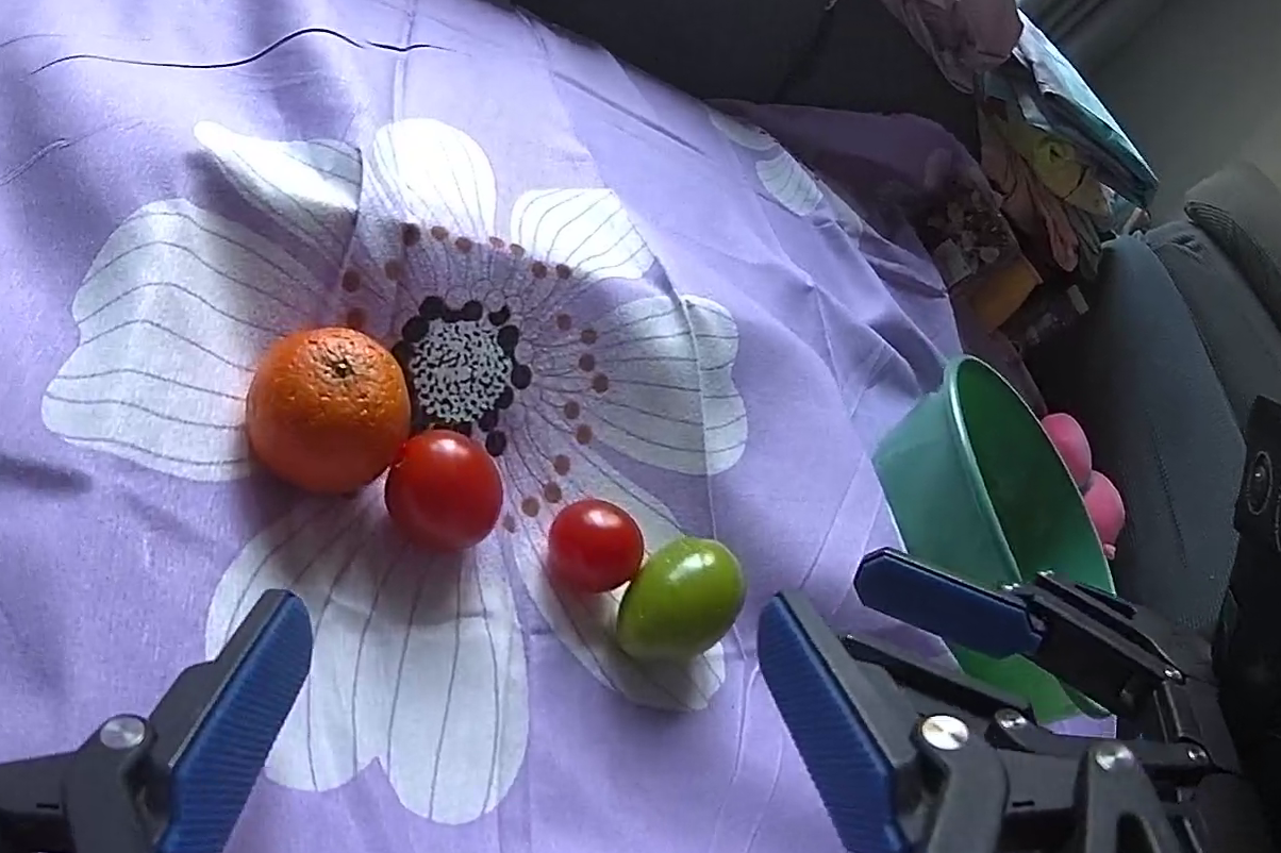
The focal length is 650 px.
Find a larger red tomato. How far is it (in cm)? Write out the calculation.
Location: (445, 488)
Opposite edges: (394, 463), (497, 522)
Size in pixels = √((497 - 394)² + (522 - 463)²) = 119 px
Actual size ≈ 3.1 cm
Distance = focal length · actual size / size in pixels = 650 · 3.1 / 119 = 16.9 cm
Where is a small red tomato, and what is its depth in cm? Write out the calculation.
Location: (596, 545)
Opposite edges: (548, 547), (645, 547)
Size in pixels = 645 - 548 = 97 px
Actual size ≈ 2.8 cm
Distance = focal length · actual size / size in pixels = 650 · 2.8 / 97 = 18.8 cm
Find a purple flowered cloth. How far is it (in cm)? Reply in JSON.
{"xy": [9, 263], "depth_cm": 13.0}
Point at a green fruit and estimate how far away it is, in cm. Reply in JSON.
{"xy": [681, 598], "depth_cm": 17.6}
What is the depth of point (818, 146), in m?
0.560
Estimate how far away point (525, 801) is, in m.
0.145
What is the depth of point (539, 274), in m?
0.214
